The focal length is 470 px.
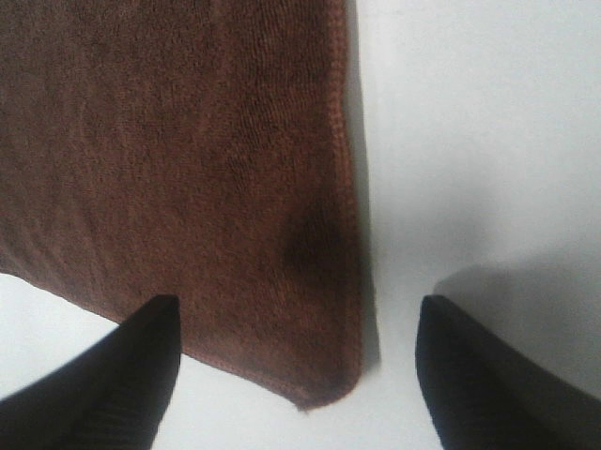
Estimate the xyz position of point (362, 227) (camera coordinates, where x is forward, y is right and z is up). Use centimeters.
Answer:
(13.3, 1.7, -0.5)

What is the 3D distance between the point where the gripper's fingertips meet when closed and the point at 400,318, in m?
0.030

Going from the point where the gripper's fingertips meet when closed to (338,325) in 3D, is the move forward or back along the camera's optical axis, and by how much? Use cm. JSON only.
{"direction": "forward", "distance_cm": 2.3}

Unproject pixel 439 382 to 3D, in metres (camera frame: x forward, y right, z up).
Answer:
(0.107, 0.031, -0.040)

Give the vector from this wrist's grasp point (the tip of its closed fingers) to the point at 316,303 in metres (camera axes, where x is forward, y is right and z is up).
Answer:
(0.026, 0.005, 0.002)

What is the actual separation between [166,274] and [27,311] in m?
0.174

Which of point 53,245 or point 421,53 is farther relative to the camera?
point 53,245

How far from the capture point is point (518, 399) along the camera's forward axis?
74mm

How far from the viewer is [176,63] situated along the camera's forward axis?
0.161 metres

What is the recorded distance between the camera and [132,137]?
187mm

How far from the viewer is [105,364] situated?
8.3 cm

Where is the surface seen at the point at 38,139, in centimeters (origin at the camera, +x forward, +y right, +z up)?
(23.8, -13.1, 3.5)

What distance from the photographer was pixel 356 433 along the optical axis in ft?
0.502

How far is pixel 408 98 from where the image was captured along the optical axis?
4.54 inches

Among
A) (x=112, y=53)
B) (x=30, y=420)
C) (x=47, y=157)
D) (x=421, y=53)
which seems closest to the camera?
(x=30, y=420)

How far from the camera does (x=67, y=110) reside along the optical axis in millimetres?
214

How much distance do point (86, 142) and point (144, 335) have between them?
0.469 ft

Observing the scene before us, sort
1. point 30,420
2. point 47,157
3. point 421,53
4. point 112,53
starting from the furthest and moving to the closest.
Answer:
point 47,157 → point 112,53 → point 421,53 → point 30,420

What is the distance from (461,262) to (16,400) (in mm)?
96

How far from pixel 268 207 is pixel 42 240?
17.4 cm

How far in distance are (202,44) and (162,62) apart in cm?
2.2

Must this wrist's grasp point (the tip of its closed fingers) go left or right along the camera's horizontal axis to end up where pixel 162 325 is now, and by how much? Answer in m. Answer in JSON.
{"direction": "left", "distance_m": 0.030}

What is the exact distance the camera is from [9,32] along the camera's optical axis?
230 millimetres

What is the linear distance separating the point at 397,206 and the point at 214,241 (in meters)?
0.074

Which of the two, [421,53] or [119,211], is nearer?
[421,53]

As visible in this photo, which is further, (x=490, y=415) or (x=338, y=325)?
(x=338, y=325)

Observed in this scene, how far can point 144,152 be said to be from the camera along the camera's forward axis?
0.607 feet
